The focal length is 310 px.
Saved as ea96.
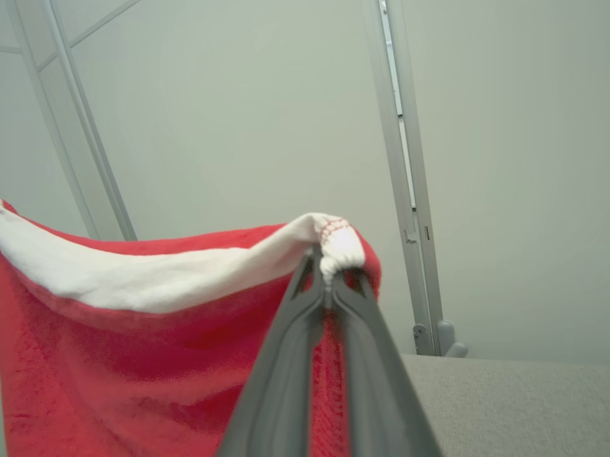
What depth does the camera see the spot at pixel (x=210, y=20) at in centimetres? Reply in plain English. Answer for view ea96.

That's 77.8 cm.

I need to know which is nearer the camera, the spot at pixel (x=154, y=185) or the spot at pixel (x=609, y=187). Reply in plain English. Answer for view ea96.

That would be the spot at pixel (x=609, y=187).

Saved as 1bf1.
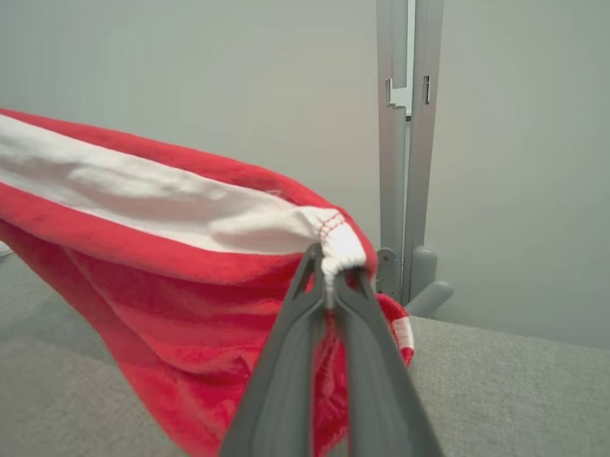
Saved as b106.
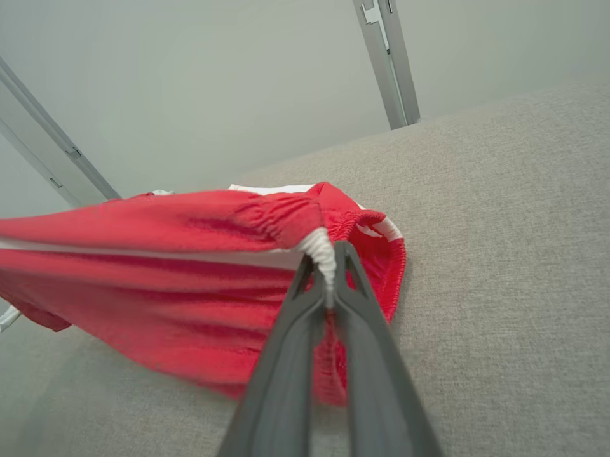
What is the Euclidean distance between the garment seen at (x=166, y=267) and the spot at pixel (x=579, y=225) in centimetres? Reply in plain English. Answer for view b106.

roughly 23.6 cm

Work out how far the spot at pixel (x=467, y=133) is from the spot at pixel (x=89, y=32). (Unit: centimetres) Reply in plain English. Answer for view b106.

Somewhere around 91.1 cm.

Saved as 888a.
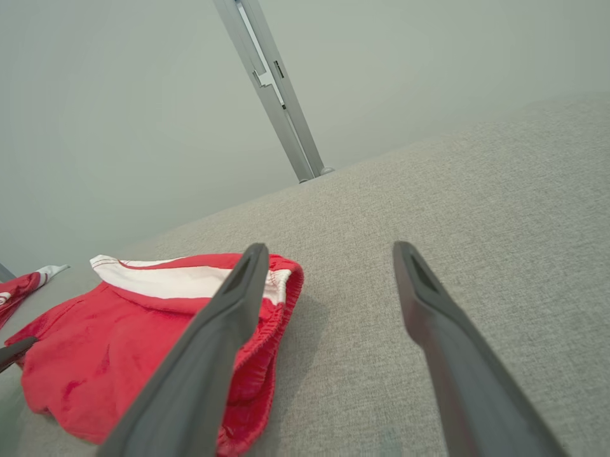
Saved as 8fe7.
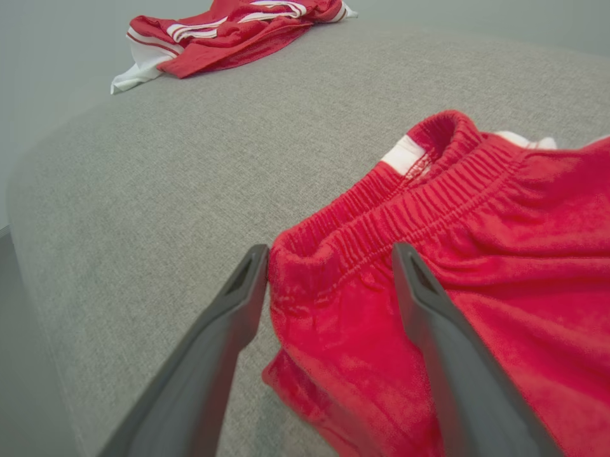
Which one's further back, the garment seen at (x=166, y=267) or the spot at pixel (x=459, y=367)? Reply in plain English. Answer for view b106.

It would be the spot at pixel (x=459, y=367).

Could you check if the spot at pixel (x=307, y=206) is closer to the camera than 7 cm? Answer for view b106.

no

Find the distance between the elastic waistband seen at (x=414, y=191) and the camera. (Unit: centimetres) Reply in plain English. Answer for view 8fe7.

Estimated at 11.5 cm.

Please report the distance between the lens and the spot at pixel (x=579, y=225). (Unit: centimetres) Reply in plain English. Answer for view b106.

I'd say 18.4 cm.

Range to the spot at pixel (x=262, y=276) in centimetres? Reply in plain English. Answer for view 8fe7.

Depth: 9.7 cm.

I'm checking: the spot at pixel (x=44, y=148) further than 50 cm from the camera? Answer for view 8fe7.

no

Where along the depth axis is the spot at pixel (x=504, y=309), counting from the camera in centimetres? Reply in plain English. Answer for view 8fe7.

Maybe 9.6 cm.

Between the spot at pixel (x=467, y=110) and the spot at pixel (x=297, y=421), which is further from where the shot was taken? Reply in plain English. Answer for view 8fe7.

The spot at pixel (x=467, y=110) is the more distant one.

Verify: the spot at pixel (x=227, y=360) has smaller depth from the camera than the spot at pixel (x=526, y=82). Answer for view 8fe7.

yes

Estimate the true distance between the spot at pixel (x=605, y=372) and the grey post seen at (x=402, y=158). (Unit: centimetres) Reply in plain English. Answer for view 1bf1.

33.0 cm or so.

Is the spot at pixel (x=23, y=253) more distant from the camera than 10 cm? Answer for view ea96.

yes

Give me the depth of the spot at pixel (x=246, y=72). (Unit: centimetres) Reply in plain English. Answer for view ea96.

Approximately 78.2 cm.

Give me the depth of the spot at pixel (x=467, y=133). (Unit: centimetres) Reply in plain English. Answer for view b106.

It's roughly 32.2 cm from the lens.

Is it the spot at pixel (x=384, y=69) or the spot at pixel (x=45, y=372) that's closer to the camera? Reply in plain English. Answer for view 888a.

The spot at pixel (x=45, y=372) is nearer the lens.

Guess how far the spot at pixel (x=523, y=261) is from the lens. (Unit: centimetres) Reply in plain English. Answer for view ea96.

Its depth is about 64.5 cm.

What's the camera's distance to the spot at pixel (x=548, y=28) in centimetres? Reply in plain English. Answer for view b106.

About 54.3 cm from the camera.

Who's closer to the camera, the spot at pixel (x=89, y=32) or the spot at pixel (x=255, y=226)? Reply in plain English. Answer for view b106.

I'd say the spot at pixel (x=255, y=226).

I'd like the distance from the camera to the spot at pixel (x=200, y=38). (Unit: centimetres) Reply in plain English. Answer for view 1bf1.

Its depth is about 46.6 cm.

